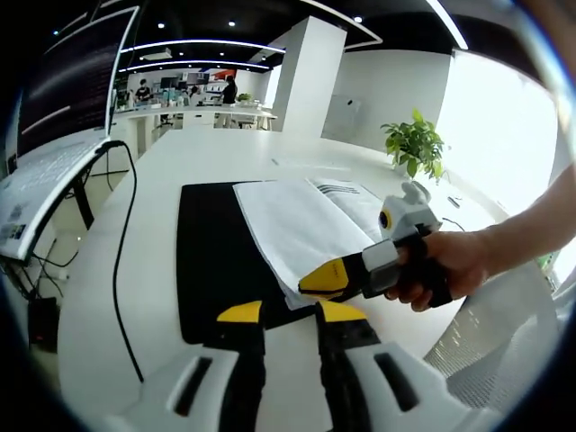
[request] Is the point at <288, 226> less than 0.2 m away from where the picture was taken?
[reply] No
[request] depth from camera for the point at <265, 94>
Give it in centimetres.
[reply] Estimated at 575.3 cm.
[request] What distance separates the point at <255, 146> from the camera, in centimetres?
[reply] Depth: 70.2 cm.
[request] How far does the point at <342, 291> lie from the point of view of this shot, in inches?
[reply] About 7.1 in from the camera.
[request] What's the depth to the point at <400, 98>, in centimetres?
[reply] About 213.2 cm from the camera.
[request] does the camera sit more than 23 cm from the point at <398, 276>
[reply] No
